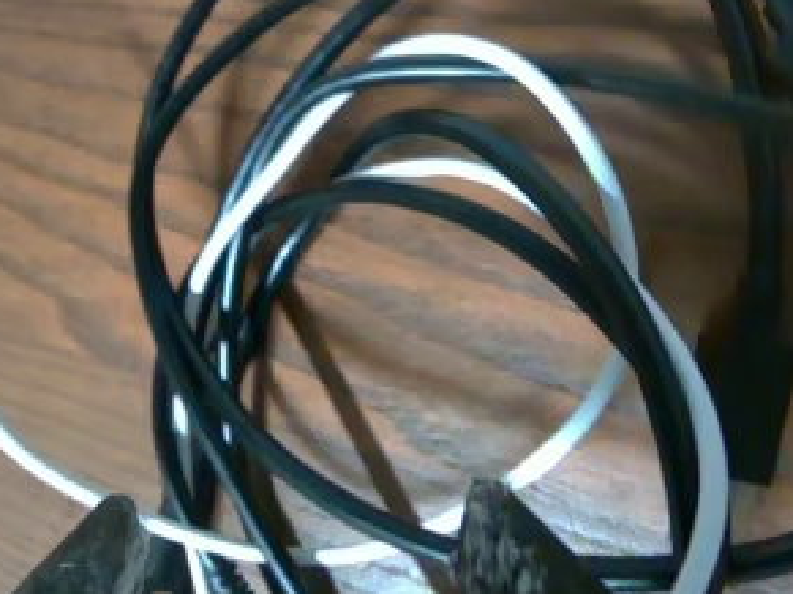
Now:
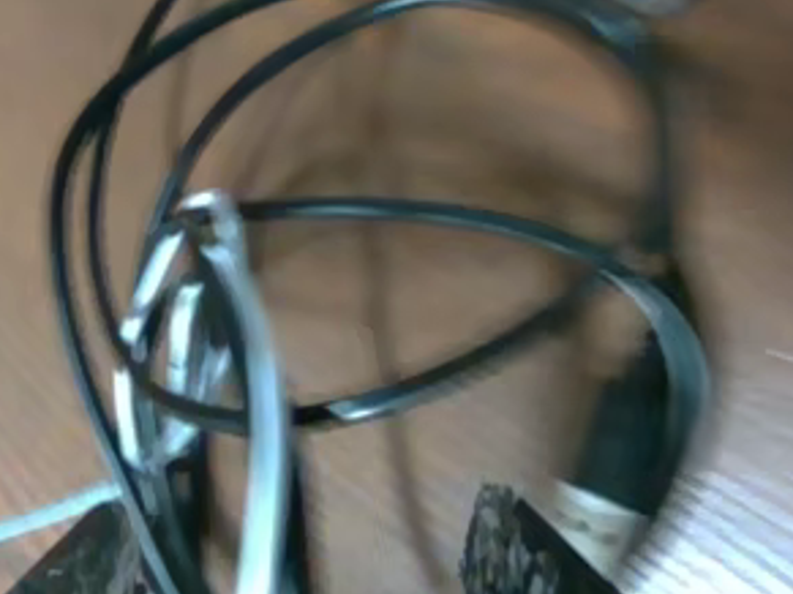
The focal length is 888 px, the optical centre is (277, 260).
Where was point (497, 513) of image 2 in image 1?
on the gripper
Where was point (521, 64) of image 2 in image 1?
out of view
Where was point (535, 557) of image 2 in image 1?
on the gripper
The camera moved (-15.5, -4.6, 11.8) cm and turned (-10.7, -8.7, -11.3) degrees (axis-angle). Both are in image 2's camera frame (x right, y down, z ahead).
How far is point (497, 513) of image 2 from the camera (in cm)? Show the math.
Match in image 1: it moves with the camera, so can't triangulate
Depth: about 8.4 cm
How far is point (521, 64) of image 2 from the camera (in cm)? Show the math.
Match in image 1: out of view, so can't triangulate
Depth: about 18.2 cm
